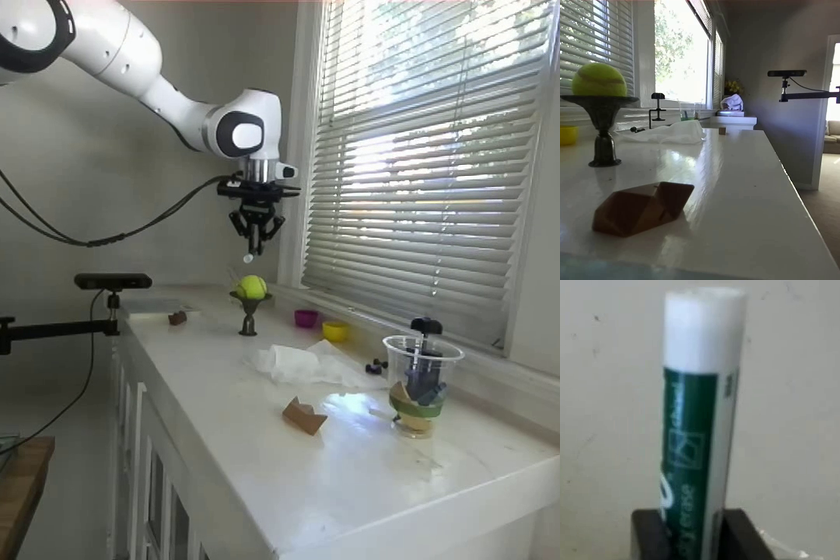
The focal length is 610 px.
Depth-wise, which is further back, the spot at (675,503) or the spot at (835,469)?
The spot at (835,469)
Of the spot at (686,367) and the spot at (576,527), is the latter farther from the camera?
Yes
how far away is the green marker at (690,459) from the camera in this shot
No need to be exact. Say it as you would aloud.
Fifteen centimetres
Tell me if the spot at (798,333) is nearer to the camera than 10 centimetres.
No
How far off is the spot at (639,379) from whoever took this picture? No need to be exact. Say it as you would aloud.
Thirty-three centimetres
Find the depth of the spot at (799,335). No need to be exact. Say it as you would aloud.
Thirty-four centimetres
